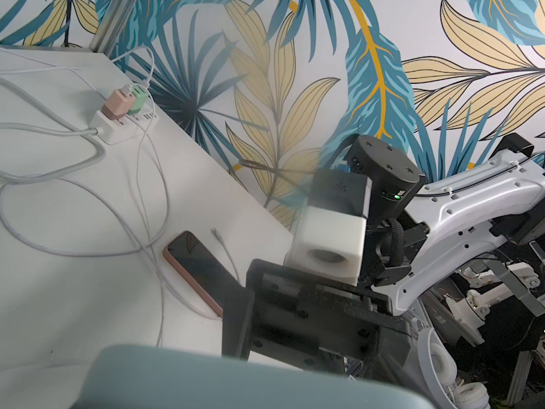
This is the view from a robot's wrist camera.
Tell me whether the pink-edged phone seen at <194, 268> is left or right of the end effector. -> left
Depth estimate for the pink-edged phone seen at <194, 268>, please. Answer in cm. Digits only. -> 46.8
